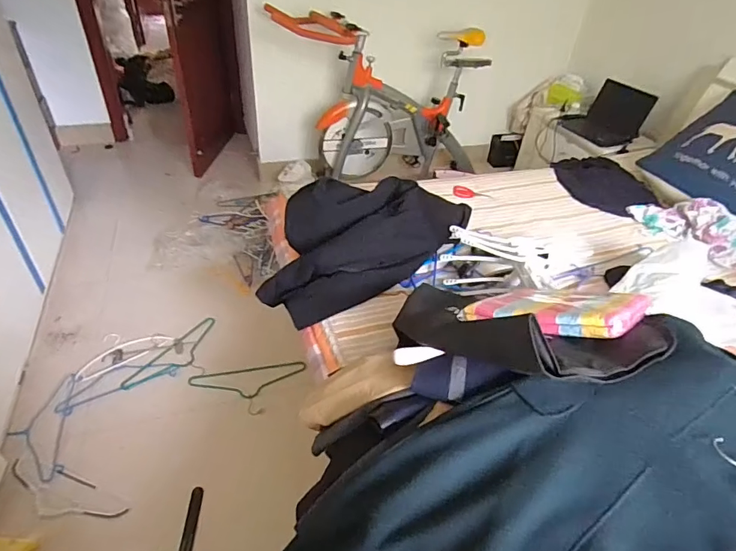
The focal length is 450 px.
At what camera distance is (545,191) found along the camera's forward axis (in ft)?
6.677

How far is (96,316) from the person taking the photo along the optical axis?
188.8 cm

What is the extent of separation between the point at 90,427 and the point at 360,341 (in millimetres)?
1011

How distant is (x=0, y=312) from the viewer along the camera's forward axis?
1449mm

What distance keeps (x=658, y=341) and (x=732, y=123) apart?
1686 mm

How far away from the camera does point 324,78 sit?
2623 mm

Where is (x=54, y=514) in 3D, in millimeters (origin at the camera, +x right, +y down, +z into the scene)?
(-894, 682, 1289)

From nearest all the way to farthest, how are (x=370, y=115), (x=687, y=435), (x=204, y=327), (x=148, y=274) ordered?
(x=687, y=435), (x=204, y=327), (x=148, y=274), (x=370, y=115)

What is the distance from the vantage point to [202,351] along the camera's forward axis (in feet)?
5.876

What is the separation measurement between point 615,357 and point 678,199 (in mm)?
1429

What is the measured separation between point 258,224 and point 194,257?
357mm

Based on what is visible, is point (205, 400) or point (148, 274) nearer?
point (205, 400)

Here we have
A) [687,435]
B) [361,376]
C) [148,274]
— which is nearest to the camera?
[687,435]

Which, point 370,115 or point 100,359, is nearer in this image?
point 100,359

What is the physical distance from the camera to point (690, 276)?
1.292m

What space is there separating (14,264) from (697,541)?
203.0 cm

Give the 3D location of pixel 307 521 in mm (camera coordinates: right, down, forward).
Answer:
(-115, 468, 859)

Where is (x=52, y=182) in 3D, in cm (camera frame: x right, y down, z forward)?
(-163.2, -47.9, 233.4)

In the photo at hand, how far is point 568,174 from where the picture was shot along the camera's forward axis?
7.121 ft

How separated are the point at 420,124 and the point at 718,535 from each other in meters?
2.445

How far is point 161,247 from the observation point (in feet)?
7.309

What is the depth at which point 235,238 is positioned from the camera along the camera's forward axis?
225.8 centimetres

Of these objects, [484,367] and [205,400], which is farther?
[205,400]
